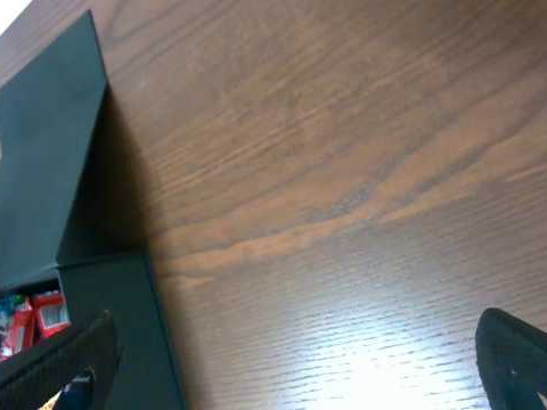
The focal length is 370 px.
Would a line sliding down from the top of the photo reach the red snack packet at pixel (50, 309) before the lid at pixel (46, 104)? Answer in JSON.
=> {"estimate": "no"}
If you push the red snack packet at pixel (50, 309) sideways from its left side, as seen from the camera, does it move away from the gripper or toward the gripper? Answer in JSON.
=> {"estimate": "toward the gripper"}
